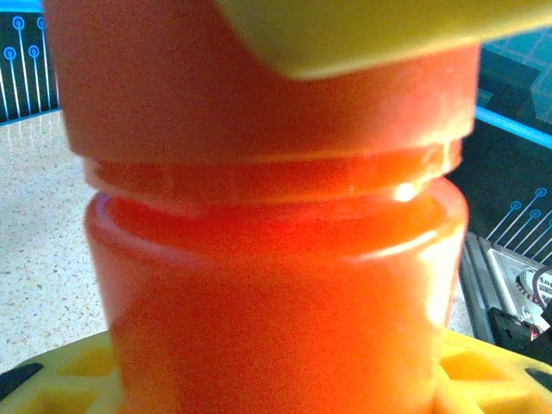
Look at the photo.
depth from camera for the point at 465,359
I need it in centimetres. 6.7 cm
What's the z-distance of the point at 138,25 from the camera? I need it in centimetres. 4.0 cm
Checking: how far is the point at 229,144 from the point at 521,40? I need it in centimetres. 63.4 cm
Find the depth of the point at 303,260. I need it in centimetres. 4.5 cm
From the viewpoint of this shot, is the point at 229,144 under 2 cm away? no
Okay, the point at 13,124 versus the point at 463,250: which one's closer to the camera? the point at 13,124
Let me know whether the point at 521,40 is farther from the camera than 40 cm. yes
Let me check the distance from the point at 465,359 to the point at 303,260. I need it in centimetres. 4.7 cm
